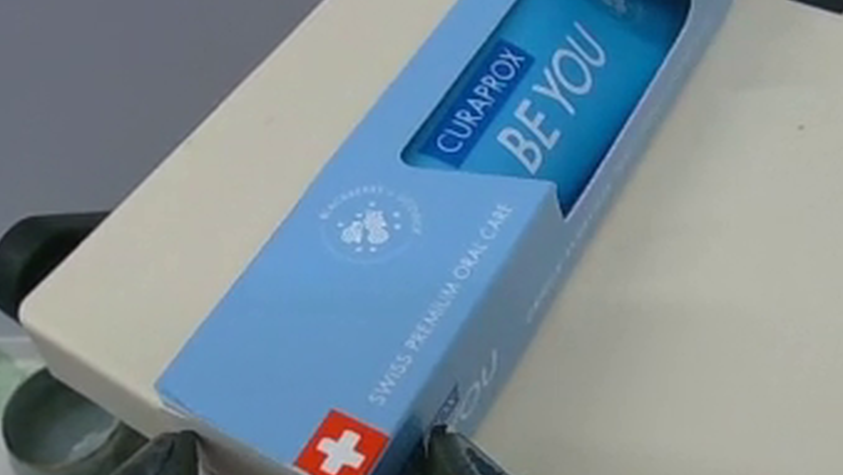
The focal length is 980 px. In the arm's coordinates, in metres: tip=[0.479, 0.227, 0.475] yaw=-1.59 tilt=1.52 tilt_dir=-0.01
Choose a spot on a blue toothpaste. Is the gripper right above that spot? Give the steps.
Blue toothpaste: pixel (523, 147)
Spot straight below the gripper: (309, 451)
Error right in the image ≈ 0.039 m
Error up in the image ≈ 0.057 m
Image right, in the arm's axes = (cos(yaw), sin(yaw)) = (cos(-1.59), sin(-1.59)) = (-0.019, -1.000)
Image up, in the arm's axes = (-sin(yaw), cos(yaw)) = (1.000, -0.019)
Move = error right · image right + error up · image up = 0.039 · (-0.019, -1.000) + 0.057 · (1.000, -0.019) = (0.056, -0.040) m
New position = tip + move = (0.479, 0.227) + (0.056, -0.040) = (0.535, 0.187) m
Length of the move = √(0.056² + (-0.040)²) = 0.069 m
Lined up (within 0.02 m)? 0.069 ≥ 0.02, so no
